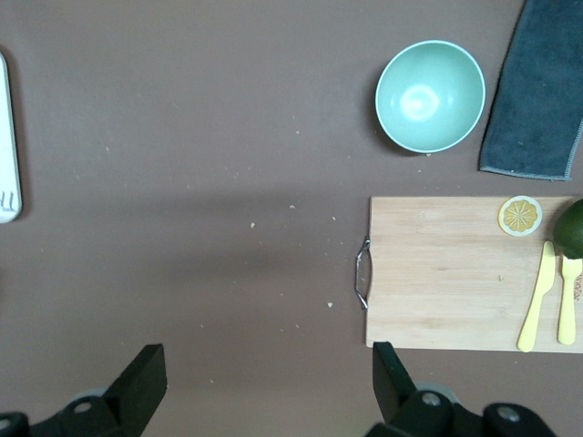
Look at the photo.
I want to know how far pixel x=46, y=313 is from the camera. 59 centimetres.
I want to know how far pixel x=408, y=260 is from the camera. 52 centimetres.
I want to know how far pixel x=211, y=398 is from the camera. 60 centimetres.
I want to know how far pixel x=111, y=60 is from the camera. 50 centimetres.
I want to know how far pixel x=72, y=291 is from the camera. 57 centimetres.
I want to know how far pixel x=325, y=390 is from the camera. 58 centimetres.
